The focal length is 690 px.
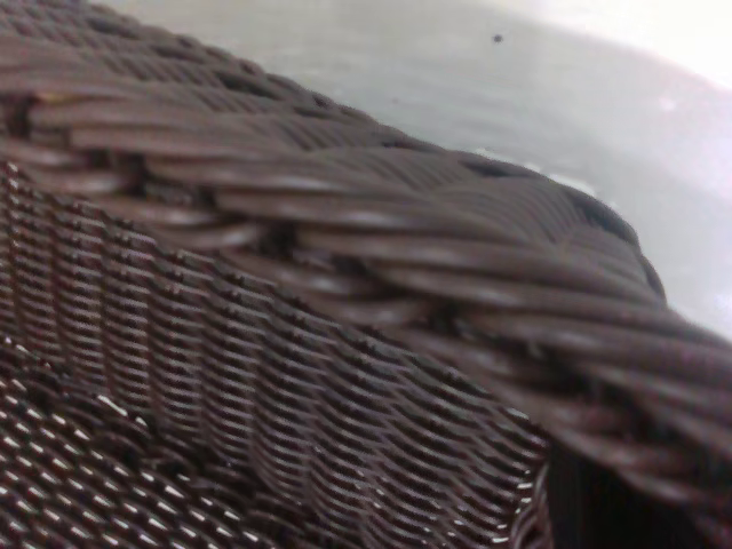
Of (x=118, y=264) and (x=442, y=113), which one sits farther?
(x=118, y=264)

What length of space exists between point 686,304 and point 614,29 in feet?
0.238

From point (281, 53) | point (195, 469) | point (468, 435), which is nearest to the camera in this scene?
point (468, 435)

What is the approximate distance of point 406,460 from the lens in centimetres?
20.1

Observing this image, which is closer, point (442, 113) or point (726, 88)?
point (726, 88)

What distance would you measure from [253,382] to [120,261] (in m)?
0.057

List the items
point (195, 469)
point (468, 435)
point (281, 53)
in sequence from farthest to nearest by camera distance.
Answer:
point (195, 469) > point (281, 53) > point (468, 435)

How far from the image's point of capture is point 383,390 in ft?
0.638

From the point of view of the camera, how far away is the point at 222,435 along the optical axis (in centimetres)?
22.3

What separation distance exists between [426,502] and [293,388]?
5.2cm

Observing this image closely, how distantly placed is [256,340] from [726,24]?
0.145 metres

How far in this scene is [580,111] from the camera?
17.9 cm

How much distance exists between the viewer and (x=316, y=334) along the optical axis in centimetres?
19.7

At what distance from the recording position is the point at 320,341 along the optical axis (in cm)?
19.7

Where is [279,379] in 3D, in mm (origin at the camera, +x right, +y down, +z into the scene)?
(-23, 29, 204)

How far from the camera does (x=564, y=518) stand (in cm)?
11.5

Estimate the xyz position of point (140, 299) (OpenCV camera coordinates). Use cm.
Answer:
(-6.9, 0.6, 21.9)

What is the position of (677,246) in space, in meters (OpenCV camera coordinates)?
(0.081, -0.009, 0.179)

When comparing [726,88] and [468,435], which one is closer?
[726,88]

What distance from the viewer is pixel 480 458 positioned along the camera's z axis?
0.189 metres

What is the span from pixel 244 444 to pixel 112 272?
0.224 feet

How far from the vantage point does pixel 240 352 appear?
20.8cm
